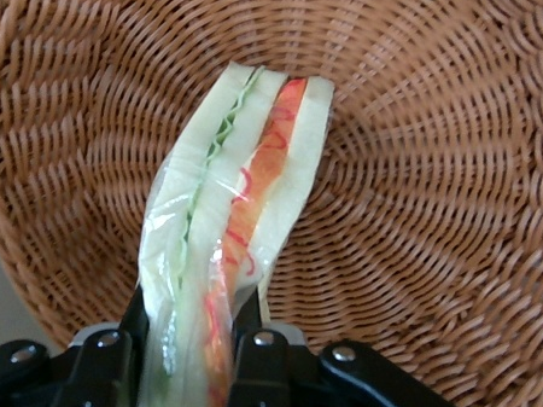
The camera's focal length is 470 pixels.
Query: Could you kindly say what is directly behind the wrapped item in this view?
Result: A woven wicker surface
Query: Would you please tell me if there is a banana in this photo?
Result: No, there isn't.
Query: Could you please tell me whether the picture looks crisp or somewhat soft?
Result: Somewhat soft
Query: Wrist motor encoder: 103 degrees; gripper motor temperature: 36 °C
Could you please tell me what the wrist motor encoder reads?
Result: The wrist motor encoder reads 103 degrees.
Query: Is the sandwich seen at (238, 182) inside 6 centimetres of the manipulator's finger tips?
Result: yes
